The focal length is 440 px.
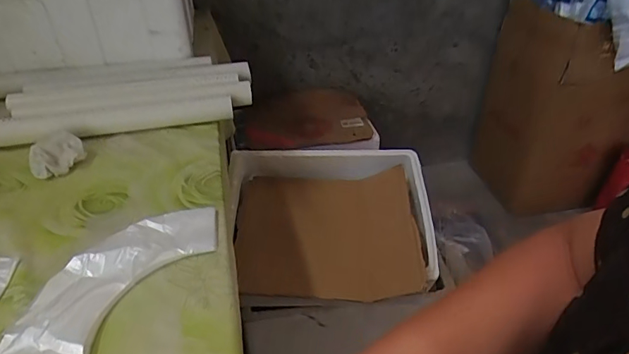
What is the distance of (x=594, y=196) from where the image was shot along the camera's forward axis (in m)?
1.488

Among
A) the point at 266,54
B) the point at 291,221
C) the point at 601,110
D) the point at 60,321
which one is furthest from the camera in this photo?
the point at 601,110

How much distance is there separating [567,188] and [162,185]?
4.494 ft

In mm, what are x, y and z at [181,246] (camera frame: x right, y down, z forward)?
(-142, 74, 468)

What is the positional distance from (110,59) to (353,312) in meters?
0.643

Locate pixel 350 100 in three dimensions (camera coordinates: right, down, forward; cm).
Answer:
(10.7, -22.6, 129.2)

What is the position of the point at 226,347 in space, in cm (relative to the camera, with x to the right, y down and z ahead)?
(-7.7, 15.0, 38.5)

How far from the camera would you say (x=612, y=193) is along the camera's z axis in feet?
4.678

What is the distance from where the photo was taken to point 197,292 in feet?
1.418

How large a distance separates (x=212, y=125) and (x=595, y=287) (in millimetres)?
539

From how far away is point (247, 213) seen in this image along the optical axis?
83.3 cm

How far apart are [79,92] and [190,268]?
1.250 feet

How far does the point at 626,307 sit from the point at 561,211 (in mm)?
1478

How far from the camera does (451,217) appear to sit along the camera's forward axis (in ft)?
4.753

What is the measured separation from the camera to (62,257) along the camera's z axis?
1.526 feet

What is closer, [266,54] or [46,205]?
[46,205]

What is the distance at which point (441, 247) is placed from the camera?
1312mm

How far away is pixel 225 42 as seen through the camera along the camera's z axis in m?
1.092

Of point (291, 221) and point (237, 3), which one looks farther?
point (237, 3)

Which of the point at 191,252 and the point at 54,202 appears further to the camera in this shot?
the point at 54,202

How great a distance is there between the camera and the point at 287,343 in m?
0.902

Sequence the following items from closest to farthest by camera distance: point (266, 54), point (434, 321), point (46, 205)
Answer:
point (434, 321) < point (46, 205) < point (266, 54)

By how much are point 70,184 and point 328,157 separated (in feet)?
1.571
